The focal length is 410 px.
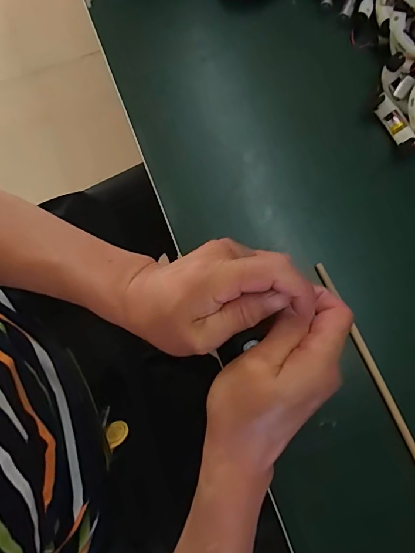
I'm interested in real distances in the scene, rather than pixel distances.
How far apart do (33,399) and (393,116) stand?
41.8 cm

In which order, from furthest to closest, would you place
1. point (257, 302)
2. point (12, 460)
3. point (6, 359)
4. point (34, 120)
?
point (34, 120) → point (6, 359) → point (12, 460) → point (257, 302)

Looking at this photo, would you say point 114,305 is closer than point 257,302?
No

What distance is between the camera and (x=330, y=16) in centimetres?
37.0

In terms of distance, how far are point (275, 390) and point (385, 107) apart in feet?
0.848

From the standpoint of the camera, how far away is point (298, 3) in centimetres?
37.0

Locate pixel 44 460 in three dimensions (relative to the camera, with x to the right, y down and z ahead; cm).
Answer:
(-14.5, 16.2, 38.7)

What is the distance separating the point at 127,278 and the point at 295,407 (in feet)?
0.474

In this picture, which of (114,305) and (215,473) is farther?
(114,305)

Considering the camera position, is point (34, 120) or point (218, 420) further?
point (34, 120)

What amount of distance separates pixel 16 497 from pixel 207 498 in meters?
0.150

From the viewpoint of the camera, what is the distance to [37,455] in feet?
1.227

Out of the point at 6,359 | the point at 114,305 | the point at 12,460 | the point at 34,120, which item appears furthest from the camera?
the point at 34,120

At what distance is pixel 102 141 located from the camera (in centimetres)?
134.6

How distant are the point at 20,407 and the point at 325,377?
274 millimetres

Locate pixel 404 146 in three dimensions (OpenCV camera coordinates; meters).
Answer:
(0.168, -0.111, 0.341)

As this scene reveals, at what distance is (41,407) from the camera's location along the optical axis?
0.410 metres

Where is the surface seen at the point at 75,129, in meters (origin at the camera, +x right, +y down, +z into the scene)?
(-0.423, -0.474, 1.315)

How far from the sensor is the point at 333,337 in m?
0.267

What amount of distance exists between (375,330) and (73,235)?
0.508 m

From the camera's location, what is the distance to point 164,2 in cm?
39.5

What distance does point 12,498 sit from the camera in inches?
12.38

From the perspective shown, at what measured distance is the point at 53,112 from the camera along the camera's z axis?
4.175 ft
